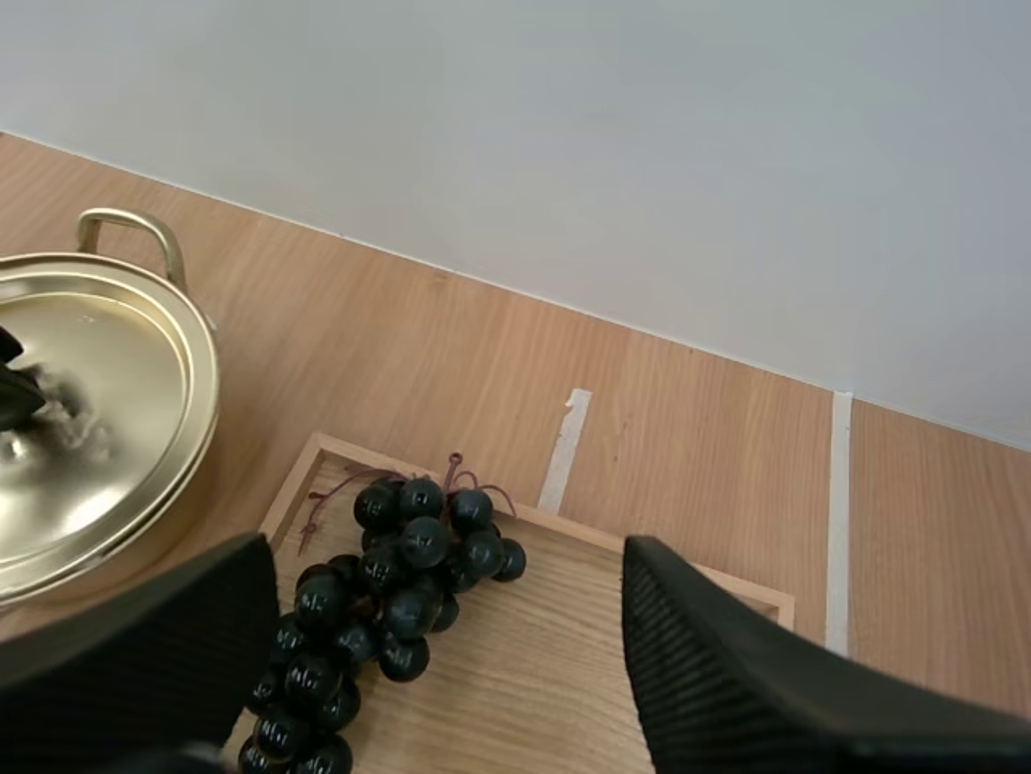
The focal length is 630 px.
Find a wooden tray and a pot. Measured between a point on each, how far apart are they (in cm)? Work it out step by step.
Wooden tray: pixel (524, 686), depth ~ 29.1 cm
Pot: pixel (108, 378), depth ~ 27.8 cm
Offset across the image ~ 23.6 cm
Depth offset = 29.1 - 27.8 = 1.3 cm
Total distance = sqrt(offset across the image**2 + depth offset**2) = sqrt(23.6**2 + 1.3**2) = 23.6 cm
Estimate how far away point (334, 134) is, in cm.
35.6
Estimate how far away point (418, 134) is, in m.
0.34
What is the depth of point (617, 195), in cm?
33.3
